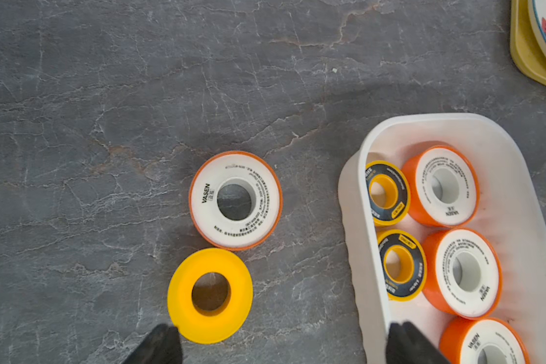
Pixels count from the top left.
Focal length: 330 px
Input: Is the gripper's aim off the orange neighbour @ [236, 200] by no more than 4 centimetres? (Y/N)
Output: N
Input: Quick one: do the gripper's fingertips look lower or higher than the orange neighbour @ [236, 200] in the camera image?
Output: lower
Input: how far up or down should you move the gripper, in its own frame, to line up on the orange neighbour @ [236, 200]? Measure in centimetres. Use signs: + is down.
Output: 7.0
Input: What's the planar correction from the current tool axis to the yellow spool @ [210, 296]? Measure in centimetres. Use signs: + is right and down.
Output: (-5.5, 11.6)
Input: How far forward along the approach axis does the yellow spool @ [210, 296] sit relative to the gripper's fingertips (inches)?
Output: 4.5
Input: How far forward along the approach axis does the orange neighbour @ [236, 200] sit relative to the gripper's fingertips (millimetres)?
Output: 165
